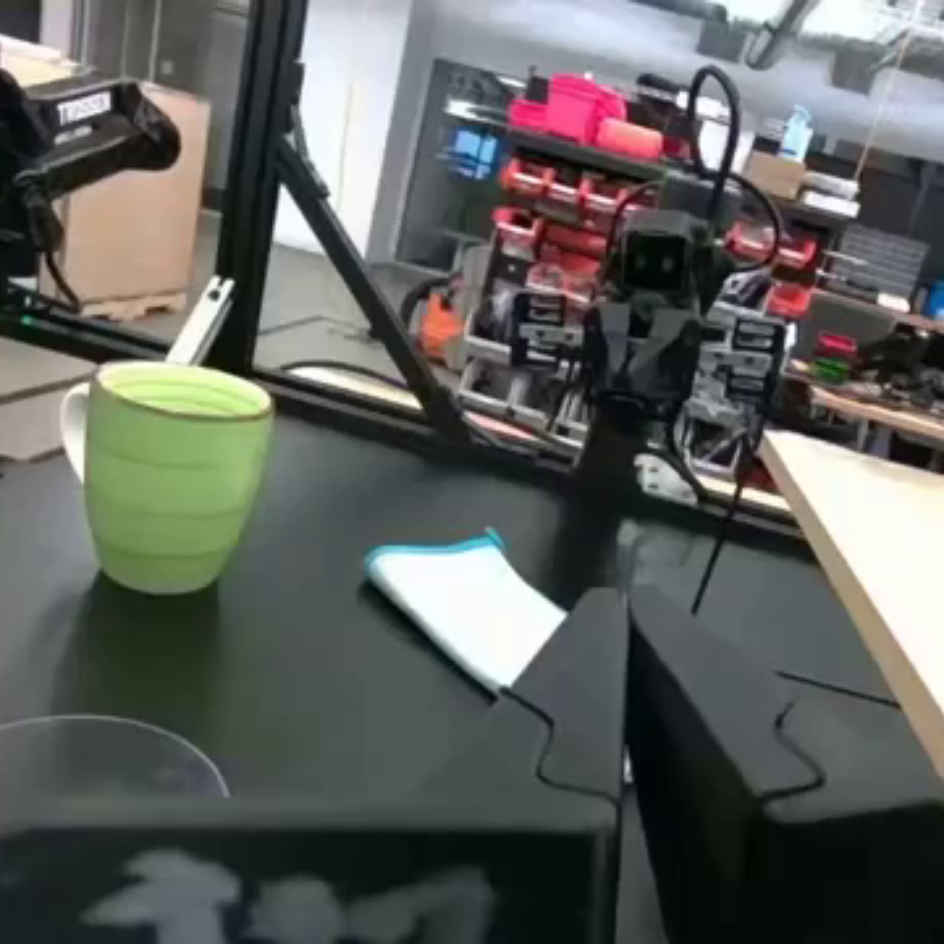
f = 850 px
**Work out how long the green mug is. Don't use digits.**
five inches

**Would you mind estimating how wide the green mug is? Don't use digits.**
three inches

